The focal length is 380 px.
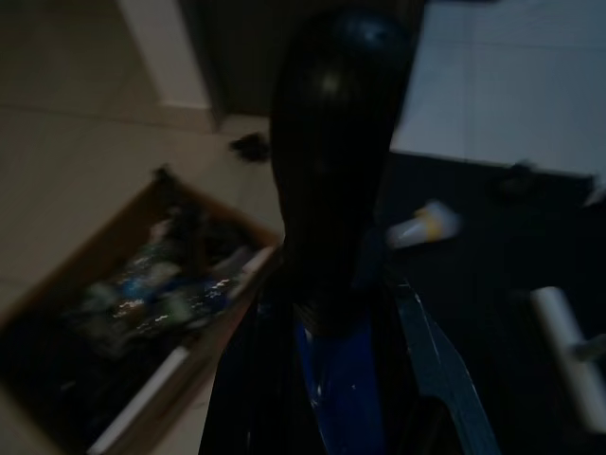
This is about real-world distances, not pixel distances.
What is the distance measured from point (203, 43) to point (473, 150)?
667 millimetres

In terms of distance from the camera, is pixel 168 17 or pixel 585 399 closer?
pixel 585 399

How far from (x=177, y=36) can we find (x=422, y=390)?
0.888 metres

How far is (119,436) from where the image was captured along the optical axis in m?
0.490

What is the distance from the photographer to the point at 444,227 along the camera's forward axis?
743 mm

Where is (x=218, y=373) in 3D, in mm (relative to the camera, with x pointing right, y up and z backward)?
(-16, -27, -72)

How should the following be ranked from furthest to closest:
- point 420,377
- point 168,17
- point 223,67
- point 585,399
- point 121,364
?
point 223,67 > point 168,17 > point 121,364 > point 585,399 > point 420,377

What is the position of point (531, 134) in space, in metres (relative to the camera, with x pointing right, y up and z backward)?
(0.551, 0.232, -0.918)

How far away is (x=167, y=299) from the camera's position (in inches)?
24.75

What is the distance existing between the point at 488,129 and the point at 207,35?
2.287ft

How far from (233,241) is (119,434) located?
313mm

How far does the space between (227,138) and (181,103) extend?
0.138 metres

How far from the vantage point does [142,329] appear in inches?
24.13

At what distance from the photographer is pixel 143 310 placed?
2.061ft

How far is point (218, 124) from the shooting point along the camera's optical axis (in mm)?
979

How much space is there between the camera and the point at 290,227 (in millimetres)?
76

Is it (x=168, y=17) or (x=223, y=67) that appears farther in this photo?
(x=223, y=67)

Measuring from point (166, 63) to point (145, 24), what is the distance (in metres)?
0.085

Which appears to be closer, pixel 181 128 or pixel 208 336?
pixel 208 336

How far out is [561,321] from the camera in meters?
0.532

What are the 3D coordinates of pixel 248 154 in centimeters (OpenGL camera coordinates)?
(-12.9, 17.5, -89.9)

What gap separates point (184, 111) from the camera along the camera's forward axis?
0.945 m

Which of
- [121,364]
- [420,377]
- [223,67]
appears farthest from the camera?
[223,67]
